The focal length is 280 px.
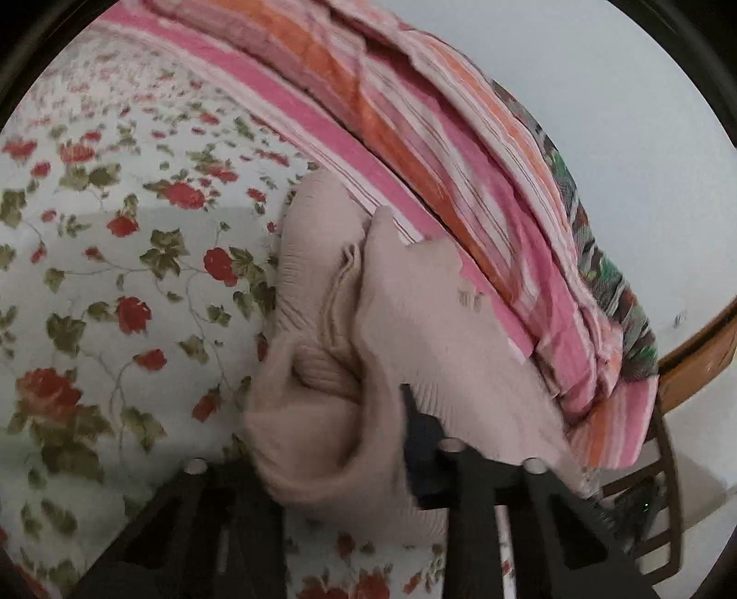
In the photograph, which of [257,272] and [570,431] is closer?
[257,272]

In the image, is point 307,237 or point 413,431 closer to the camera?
point 413,431

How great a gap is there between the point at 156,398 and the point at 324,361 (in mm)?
60

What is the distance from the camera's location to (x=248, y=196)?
0.147 m

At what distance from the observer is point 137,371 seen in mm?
66

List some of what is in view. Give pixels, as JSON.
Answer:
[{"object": "floral bedsheet", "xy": [115, 277]}]

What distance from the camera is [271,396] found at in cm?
8.9

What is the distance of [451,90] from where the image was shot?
23.5 centimetres

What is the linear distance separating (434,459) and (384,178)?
0.307 metres

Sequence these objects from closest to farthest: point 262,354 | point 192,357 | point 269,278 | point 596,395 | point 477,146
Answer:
point 192,357 → point 262,354 → point 269,278 → point 477,146 → point 596,395

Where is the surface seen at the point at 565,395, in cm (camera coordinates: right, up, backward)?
(47.0, -17.6, -52.3)

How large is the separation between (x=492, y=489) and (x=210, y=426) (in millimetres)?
86

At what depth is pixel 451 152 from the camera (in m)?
0.283

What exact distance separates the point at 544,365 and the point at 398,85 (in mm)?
555

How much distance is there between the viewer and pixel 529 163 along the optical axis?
0.290 m

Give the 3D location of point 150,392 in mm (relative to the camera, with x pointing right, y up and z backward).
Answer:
(-65, -22, -67)

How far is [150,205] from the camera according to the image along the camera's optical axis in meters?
0.093

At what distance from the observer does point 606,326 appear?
18.31 inches
